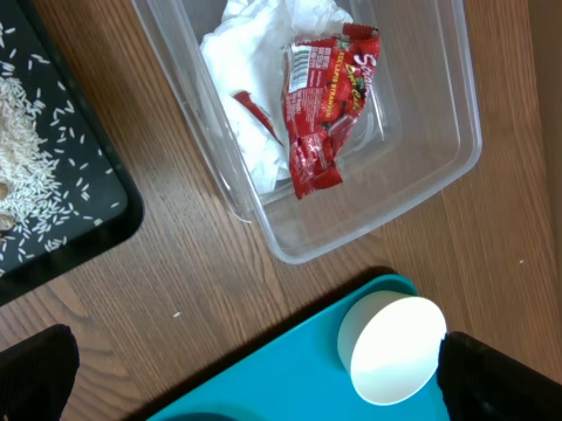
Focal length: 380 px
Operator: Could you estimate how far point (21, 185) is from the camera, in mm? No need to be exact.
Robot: 260 mm.
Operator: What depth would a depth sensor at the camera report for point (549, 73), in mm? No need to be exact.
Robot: 447 mm.
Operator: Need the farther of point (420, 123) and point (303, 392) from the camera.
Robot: Point (303, 392).
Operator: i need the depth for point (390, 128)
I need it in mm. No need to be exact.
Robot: 379 mm.
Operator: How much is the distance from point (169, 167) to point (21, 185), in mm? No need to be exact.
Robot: 106 mm.
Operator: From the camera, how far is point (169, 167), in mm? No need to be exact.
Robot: 305 mm.
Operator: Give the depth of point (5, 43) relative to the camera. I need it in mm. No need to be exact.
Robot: 241 mm.
